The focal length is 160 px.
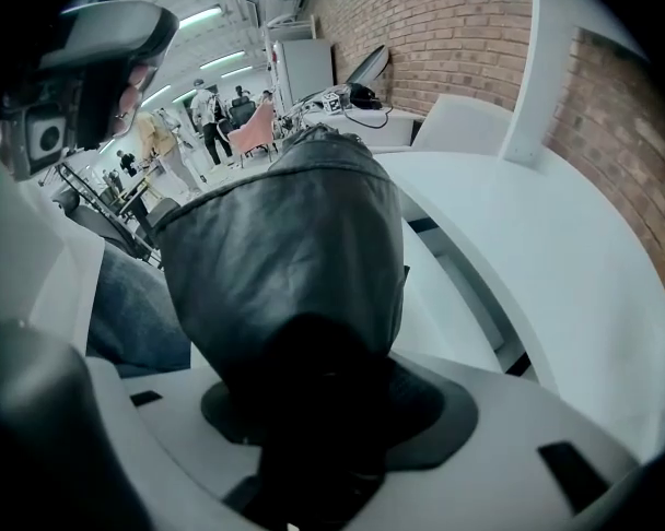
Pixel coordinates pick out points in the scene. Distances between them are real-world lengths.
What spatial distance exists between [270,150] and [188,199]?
1566 mm

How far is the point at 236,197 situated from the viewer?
0.191 ft

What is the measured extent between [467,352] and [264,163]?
9.770 ft

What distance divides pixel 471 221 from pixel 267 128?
9.227 ft

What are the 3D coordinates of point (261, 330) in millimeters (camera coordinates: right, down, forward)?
(-28, 26, 61)

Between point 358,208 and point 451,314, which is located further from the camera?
point 451,314

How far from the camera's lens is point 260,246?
0.200 feet

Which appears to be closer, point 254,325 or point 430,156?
point 254,325

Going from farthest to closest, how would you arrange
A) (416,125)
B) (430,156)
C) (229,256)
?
(416,125), (430,156), (229,256)

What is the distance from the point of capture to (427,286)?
27.4cm

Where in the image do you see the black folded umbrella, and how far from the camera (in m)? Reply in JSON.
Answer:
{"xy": [294, 232], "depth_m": 0.062}

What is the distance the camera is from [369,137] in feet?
2.197

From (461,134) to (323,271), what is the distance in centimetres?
86.1

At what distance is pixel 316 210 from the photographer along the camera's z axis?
2.47 inches

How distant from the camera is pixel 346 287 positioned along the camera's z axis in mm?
67

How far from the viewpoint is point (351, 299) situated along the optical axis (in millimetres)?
68

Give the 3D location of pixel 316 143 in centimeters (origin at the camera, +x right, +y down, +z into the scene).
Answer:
(-0.9, -6.6, 7.9)

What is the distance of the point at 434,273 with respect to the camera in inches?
9.85
